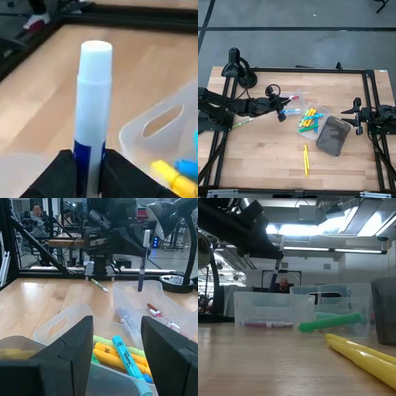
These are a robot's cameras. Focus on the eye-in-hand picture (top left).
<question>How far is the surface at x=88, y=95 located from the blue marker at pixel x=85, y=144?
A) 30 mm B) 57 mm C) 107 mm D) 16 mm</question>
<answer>D) 16 mm</answer>
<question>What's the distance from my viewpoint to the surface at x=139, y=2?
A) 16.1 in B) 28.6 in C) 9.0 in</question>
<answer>B) 28.6 in</answer>
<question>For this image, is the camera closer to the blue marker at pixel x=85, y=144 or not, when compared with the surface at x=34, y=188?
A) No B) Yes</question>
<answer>A) No</answer>
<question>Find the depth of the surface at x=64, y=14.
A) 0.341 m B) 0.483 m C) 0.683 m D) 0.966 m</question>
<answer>C) 0.683 m</answer>
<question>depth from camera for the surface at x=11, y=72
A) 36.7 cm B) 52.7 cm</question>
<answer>B) 52.7 cm</answer>
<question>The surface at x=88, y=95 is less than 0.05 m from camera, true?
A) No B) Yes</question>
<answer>A) No</answer>
